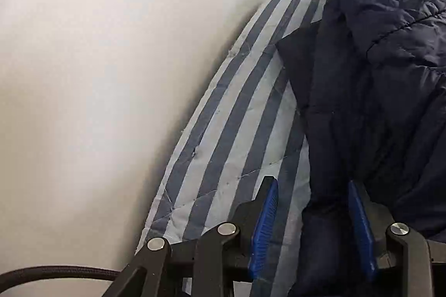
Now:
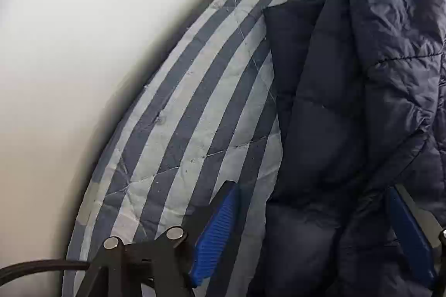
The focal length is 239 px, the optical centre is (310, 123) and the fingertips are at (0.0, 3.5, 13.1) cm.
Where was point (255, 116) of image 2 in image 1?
[285, 134]
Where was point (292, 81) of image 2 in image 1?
[306, 94]
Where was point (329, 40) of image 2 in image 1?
[330, 47]
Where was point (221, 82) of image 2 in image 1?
[248, 113]
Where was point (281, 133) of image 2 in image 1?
[308, 144]
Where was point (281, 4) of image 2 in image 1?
[290, 34]
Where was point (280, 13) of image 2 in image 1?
[289, 40]
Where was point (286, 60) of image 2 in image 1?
[302, 77]
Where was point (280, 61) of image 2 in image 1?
[296, 82]
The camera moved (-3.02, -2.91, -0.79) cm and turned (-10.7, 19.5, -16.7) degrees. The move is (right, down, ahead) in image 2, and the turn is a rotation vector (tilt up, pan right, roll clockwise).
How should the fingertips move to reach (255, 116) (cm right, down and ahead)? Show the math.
Match in image 1: (285, 134)
Lens distortion: small
Corrected for the turn = (285, 134) rotated by (10.7, -19.5, 16.7) degrees = (201, 67)
Parallax in x = 201 − 255 = -54 px
Pixels from centre = 201 − 310 = -109 px
Depth = (focal length × move right − pixels from centre × move ahead) / parallax = (239 × (-3.02) − (-109) × (-0.79)) / (-54) = (-721.78 − 86.11) / (-54) = -807.89 / (-54) = 15.0 cm
Right of the camera = (x − centre x) × depth / focal length = (255 − 310) × 15.0 / 239 = -3.5 cm
Down from the camera = (y − centre y) × depth / focal length = (116 − 123) × 15.0 / 239 = -0.4 cm
From the fingertips = (right, down, depth) − fingertips = (-3.5, -0.4, 15.0) − (0.0, 3.5, 13.1) = (-3.5, -3.9, 1.9) cm
Between the fingers? no
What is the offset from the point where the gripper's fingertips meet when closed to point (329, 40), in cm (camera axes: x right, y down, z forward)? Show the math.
Match in image 1: (330, 47)
Lens distortion: small
Corrected for the turn = (330, 47) rotated by (10.7, -19.5, 16.7) degrees = (277, -9)
Parallax in x = 277 − 329 = -52 px
Pixels from centre = 277 − 310 = -33 px
Depth = (focal length × move right − pixels from centre × move ahead) / parallax = (239 × (-3.02) − (-33) × (-0.79)) / (-52) = (-721.78 − 26.07) / (-52) = -747.85 / (-52) = 14.4 cm
Right of the camera ≈ 1.2 cm
Down from the camera ≈ -5.2 cm
From the fingertips = (right, down, depth) − fingertips = (1.2, -5.2, 14.4) − (0.0, 3.5, 13.1) = (1.2, -8.7, 1.3) cm
Between the fingers? no
